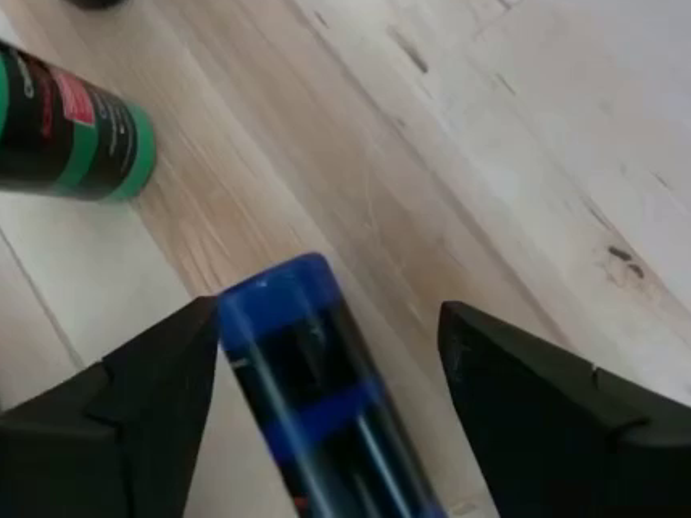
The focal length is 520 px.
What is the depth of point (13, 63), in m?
0.107
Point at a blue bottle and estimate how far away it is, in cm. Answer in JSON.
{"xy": [306, 382], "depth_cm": 12.0}
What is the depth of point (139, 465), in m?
0.065
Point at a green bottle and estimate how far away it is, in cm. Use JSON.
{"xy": [10, 94], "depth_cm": 10.3}
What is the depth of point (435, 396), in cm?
14.2
